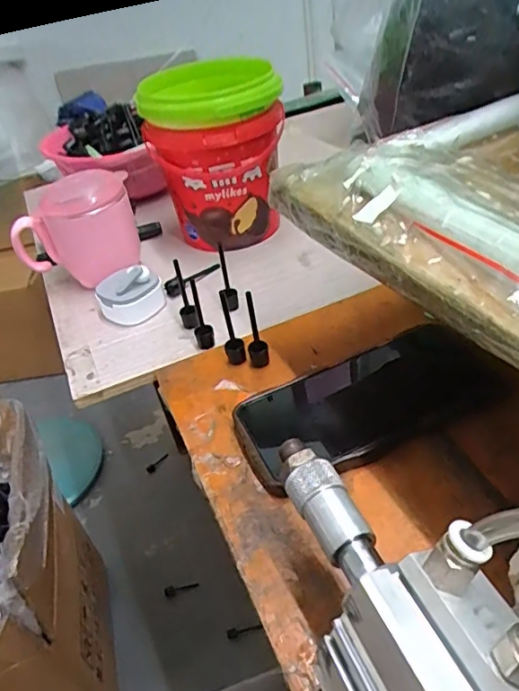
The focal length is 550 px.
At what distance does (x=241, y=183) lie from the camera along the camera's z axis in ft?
1.679

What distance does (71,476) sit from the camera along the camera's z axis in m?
1.250

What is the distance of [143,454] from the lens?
1.309 metres

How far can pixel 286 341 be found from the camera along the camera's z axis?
42.4 cm

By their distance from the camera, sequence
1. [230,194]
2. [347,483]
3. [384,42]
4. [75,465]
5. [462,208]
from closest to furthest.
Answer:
[462,208] < [347,483] < [384,42] < [230,194] < [75,465]

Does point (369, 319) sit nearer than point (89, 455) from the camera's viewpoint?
Yes

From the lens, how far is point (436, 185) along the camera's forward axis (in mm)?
271

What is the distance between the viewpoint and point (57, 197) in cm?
48.6

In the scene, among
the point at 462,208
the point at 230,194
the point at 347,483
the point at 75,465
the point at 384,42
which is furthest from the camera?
the point at 75,465

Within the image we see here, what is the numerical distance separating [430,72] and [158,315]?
28.8cm

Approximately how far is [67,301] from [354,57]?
0.487 meters

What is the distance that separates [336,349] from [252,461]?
123mm

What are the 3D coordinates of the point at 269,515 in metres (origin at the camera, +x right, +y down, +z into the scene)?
(0.006, 0.098, 0.314)

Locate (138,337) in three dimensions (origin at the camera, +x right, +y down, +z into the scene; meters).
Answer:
(-0.103, -0.007, 0.468)

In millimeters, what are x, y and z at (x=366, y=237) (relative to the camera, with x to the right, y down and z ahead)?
(54, -54, 274)

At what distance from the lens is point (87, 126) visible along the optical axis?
686 mm

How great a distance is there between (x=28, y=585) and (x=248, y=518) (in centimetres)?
43.5

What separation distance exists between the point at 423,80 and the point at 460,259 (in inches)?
9.43

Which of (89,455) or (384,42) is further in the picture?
(89,455)

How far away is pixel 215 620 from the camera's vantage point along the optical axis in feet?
3.317

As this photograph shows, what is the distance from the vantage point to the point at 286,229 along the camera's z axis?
57.3 centimetres
